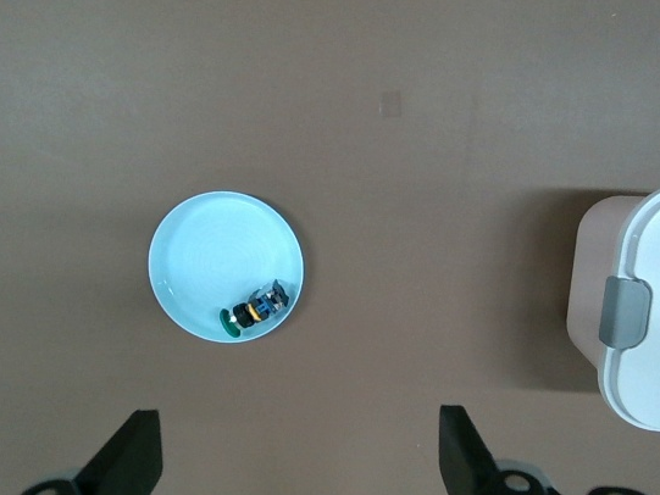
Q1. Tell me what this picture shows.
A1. A small multicoloured toy-like object lies on a light blue plate on a brownish-grey surface, with part of a white lidded container at the right and dark gripper parts along the bottom edge.

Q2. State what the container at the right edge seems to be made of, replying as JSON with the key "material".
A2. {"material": "plastic"}

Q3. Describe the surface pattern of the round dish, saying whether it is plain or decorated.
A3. The round dish is plain, with no printed decoration.

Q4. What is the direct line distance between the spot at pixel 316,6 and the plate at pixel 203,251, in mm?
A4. about 311mm

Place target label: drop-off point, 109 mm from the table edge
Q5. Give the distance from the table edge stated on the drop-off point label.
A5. The label gives 109 mm from the table edge.

